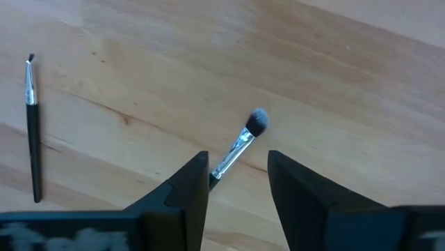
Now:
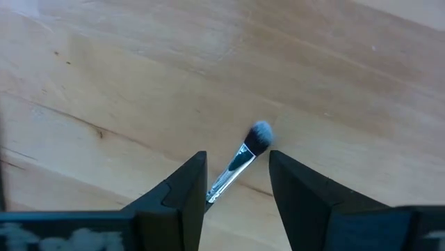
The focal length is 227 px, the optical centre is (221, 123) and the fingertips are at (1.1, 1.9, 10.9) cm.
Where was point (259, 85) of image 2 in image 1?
[257, 79]
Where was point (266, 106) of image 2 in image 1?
[263, 96]
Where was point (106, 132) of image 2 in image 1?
[130, 119]
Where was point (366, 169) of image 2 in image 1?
[347, 149]
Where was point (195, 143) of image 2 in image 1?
[203, 128]
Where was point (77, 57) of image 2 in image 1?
[110, 56]
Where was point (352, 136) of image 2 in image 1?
[335, 121]
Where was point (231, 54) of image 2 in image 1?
[235, 53]
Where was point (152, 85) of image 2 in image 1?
[170, 79]
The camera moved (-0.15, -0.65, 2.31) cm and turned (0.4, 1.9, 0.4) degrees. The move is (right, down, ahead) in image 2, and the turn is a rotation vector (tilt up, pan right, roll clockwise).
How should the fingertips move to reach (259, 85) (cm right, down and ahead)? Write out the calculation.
Same point in image 1: (257, 79)
Lens distortion: small
Corrected for the turn = (257, 79) rotated by (-0.4, -1.9, -0.4) degrees = (249, 81)
Parallax in x = 249 - 259 = -10 px
Pixels from centre = 249 - 221 = 28 px
Depth = (focal length * move right - pixels from centre * move ahead) / parallax = (227 * (-0.15) - 28 * 2.31) / (-10) = (-34.05 - 64.68) / (-10) = -98.73 / (-10) = 9.9 cm
Right of the camera = (x - centre x) * depth / focal length = (259 - 221) * 9.9 / 227 = 1.7 cm
Down from the camera = (y - centre y) * depth / focal length = (85 - 123) * 9.9 / 227 = -1.7 cm
From the fingertips = (right, down, depth) - fingertips = (1.7, -1.7, 9.9) - (1.1, 1.9, 10.9) = (0.6, -3.6, -1.0) cm
Between the fingers? no
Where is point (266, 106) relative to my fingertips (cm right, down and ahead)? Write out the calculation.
Same point in image 1: (263, 96)
Lens distortion: small
Corrected for the turn = (263, 96) rotated by (-0.4, -1.9, -0.4) degrees = (255, 97)
Parallax in x = 255 - 266 = -11 px
Pixels from centre = 255 - 221 = 34 px
Depth = (focal length * move right - pixels from centre * move ahead) / parallax = (227 * (-0.15) - 34 * 2.31) / (-11) = (-34.05 - 78.54) / (-11) = -112.59 / (-11) = 10.2 cm
Right of the camera = (x - centre x) * depth / focal length = (266 - 221) * 10.2 / 227 = 2.0 cm
Down from the camera = (y - centre y) * depth / focal length = (106 - 123) * 10.2 / 227 = -0.8 cm
From the fingertips = (right, down, depth) - fingertips = (2.0, -0.8, 10.2) - (1.1, 1.9, 10.9) = (0.9, -2.7, -0.7) cm
Between the fingers? no
